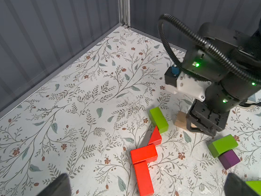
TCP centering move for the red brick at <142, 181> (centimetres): left: 0.7, down: 21.6
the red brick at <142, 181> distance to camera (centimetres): 32.8
